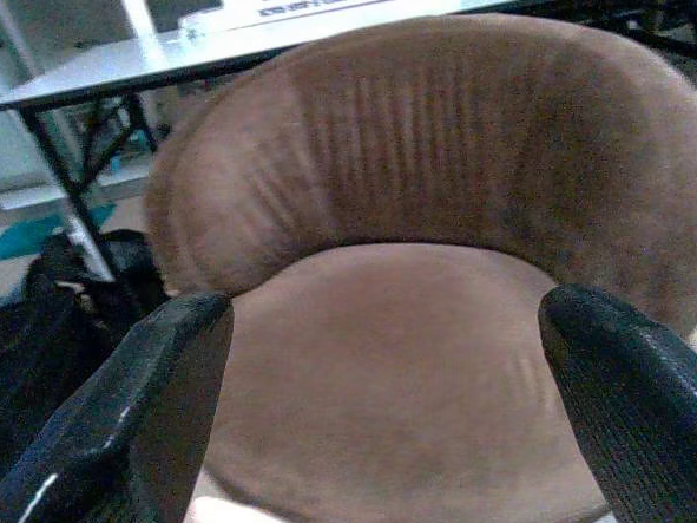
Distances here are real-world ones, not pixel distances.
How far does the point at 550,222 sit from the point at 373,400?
1.233 ft

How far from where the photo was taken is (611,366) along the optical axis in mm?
75

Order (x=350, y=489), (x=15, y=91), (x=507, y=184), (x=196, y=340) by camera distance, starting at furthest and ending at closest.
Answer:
(x=15, y=91)
(x=507, y=184)
(x=350, y=489)
(x=196, y=340)

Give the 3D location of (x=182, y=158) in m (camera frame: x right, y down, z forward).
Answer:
(-0.271, -0.167, 0.786)

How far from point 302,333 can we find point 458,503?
0.311m

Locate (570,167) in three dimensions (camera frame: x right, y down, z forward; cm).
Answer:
(30.8, -13.1, 66.7)

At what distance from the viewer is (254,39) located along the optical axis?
41.87 inches

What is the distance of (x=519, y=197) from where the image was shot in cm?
76.2

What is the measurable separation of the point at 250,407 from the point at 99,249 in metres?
0.810

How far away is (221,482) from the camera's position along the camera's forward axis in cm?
58.5

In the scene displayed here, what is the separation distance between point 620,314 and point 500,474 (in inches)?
18.97

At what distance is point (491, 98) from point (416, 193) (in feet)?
0.635

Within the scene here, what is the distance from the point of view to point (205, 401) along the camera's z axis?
0.276 feet

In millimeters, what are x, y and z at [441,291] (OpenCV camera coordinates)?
(141, 45, 733)

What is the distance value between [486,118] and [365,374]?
1.472ft

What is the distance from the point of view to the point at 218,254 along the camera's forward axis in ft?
2.633

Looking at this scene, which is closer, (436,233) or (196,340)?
(196,340)

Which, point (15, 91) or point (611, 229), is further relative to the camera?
point (15, 91)

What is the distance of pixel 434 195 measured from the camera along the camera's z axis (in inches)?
33.04

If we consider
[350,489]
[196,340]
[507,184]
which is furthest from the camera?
[507,184]

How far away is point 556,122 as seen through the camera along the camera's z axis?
68.7cm

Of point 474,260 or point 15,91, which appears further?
point 15,91

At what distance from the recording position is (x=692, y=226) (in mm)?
536
